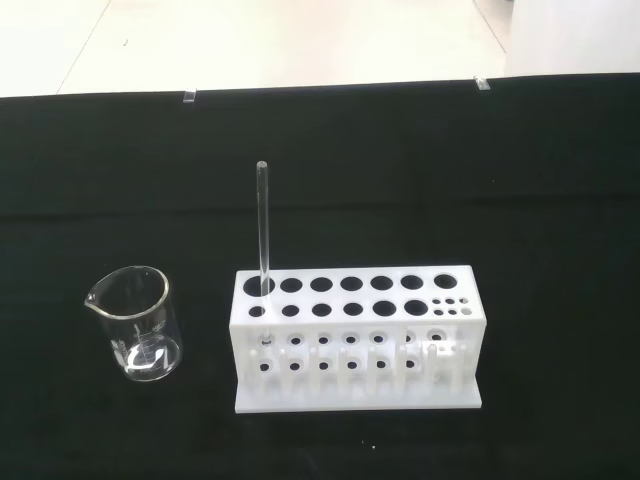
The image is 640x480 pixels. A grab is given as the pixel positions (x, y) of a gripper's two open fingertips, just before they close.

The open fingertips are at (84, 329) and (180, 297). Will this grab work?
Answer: Yes

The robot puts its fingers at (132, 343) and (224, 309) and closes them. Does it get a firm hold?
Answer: No

